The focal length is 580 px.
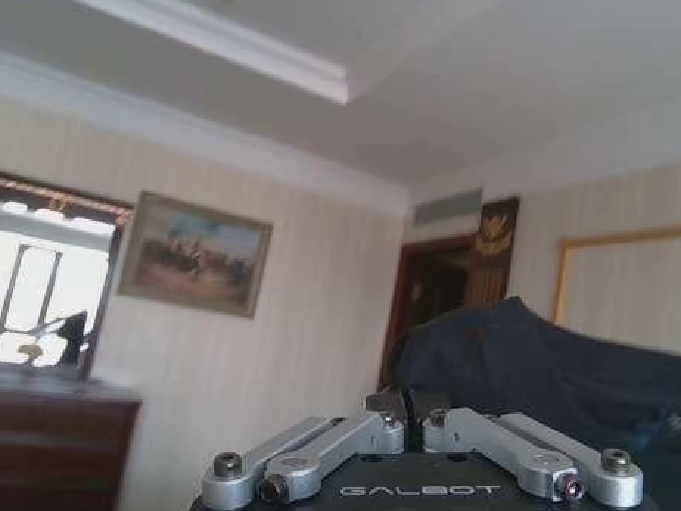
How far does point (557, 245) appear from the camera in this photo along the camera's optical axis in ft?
8.93

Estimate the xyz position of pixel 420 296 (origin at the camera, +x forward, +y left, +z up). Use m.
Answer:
(3.925, -0.549, -0.281)

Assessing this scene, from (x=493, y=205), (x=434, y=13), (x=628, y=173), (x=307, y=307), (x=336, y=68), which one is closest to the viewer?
(x=434, y=13)

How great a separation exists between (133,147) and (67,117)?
14.43 inches

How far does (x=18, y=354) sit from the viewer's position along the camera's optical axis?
3053mm

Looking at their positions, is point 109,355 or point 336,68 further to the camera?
point 109,355

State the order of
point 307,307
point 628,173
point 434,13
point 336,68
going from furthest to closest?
point 307,307
point 336,68
point 628,173
point 434,13

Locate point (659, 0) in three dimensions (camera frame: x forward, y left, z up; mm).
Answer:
(1778, -1002, 802)

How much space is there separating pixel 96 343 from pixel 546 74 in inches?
103.81

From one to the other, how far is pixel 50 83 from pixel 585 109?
275.9 cm

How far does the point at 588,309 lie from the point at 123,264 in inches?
96.36

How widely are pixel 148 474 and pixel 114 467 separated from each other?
1.813 ft

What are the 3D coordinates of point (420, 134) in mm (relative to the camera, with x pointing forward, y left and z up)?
(3161, -440, 658)

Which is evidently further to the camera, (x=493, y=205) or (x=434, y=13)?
(x=493, y=205)

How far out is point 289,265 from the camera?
374.1 centimetres

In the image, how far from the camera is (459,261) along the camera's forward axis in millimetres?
3578

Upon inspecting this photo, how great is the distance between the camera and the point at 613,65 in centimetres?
218.1

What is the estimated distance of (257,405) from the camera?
3.58 metres

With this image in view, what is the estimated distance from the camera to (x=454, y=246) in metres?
3.47

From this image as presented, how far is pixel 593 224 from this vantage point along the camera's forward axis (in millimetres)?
2557

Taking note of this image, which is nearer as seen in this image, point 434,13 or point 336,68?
point 434,13

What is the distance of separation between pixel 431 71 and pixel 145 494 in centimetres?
271.6

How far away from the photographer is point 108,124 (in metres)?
3.34
